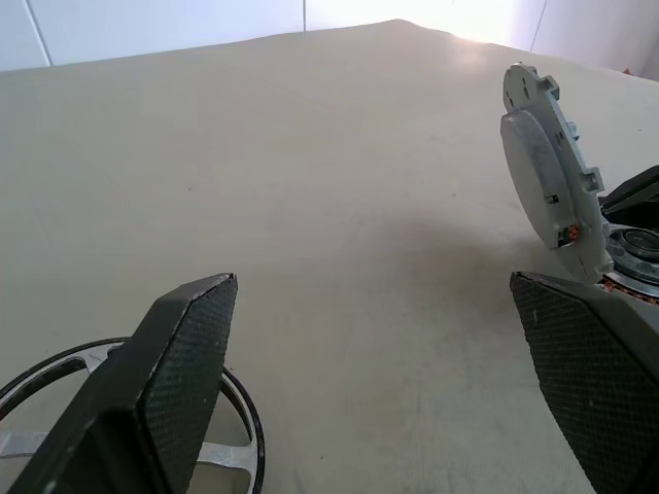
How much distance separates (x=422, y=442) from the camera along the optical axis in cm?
15.0

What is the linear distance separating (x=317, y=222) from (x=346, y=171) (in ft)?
0.241

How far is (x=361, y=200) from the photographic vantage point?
0.928 ft

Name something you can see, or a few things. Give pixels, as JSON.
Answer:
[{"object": "spoked rotor", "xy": [222, 453]}]

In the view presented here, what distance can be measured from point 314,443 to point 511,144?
0.497 feet

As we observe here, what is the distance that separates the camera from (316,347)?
7.20 inches

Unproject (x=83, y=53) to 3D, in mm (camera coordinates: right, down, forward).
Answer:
(-350, -277, 555)

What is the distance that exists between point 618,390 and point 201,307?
0.074m

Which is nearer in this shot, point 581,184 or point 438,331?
point 581,184

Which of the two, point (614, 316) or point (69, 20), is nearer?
point (614, 316)

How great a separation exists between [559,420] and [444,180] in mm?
245

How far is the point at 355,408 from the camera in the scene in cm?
16.0

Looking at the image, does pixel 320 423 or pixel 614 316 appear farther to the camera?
pixel 320 423

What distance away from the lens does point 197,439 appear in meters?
0.075

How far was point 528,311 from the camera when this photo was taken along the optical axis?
0.315ft

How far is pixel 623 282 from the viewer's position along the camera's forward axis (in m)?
0.197

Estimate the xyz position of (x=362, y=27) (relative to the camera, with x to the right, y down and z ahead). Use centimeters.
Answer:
(5.9, -44.1, 79.2)

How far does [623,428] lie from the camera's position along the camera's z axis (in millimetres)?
64
